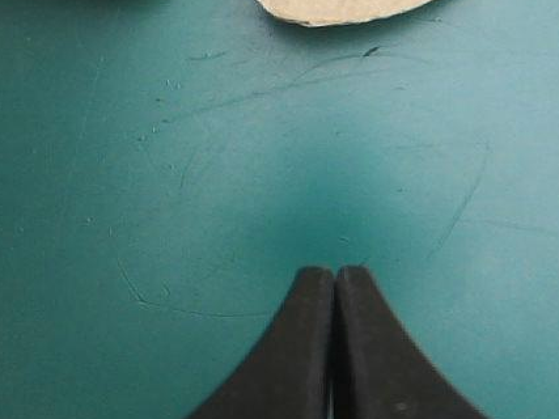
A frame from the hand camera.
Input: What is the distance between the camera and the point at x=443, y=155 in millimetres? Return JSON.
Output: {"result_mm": 234}
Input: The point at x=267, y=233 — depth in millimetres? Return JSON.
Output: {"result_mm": 241}
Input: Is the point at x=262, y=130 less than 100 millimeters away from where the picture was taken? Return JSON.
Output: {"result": false}
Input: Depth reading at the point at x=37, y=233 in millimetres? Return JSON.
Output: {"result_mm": 248}
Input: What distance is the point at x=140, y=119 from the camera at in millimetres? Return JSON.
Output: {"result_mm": 241}
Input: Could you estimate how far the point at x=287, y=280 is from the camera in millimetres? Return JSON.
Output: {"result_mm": 243}
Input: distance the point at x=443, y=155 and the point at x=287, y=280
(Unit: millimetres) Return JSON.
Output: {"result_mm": 74}
